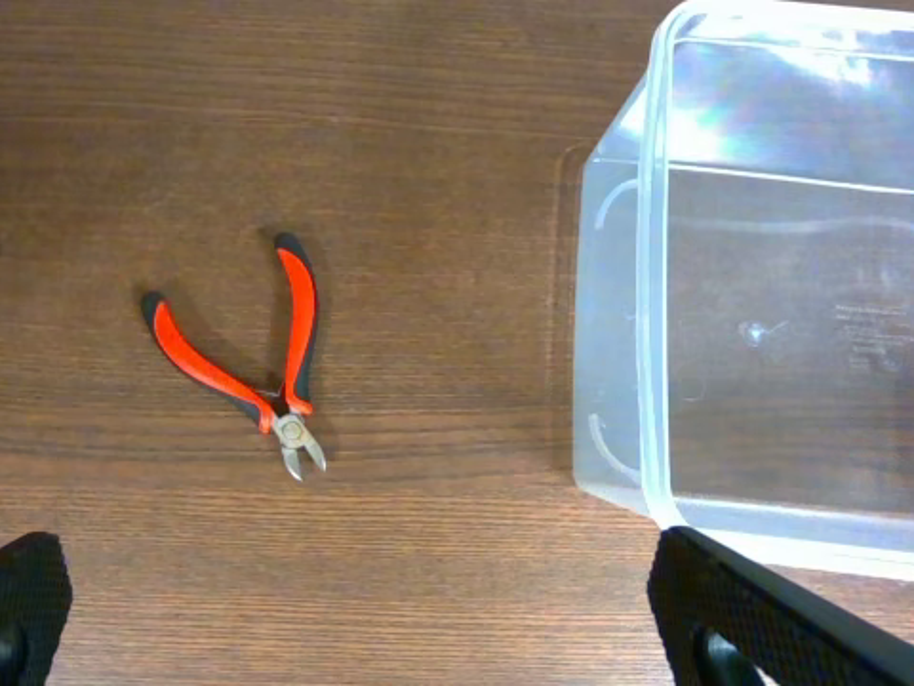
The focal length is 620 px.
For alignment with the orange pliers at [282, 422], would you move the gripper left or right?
left
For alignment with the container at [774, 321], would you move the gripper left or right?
right
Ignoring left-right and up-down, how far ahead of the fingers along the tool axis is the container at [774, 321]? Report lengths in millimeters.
approx. 199 millimeters
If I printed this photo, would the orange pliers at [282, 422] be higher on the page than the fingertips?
yes
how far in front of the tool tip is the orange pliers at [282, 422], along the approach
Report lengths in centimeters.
approx. 15.7 centimeters
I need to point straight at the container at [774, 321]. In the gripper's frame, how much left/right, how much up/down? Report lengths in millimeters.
right: 196 millimeters and down: 47 millimeters
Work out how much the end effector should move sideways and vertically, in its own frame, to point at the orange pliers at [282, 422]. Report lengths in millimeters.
left: 35 millimeters and down: 77 millimeters
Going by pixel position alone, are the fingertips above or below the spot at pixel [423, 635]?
above
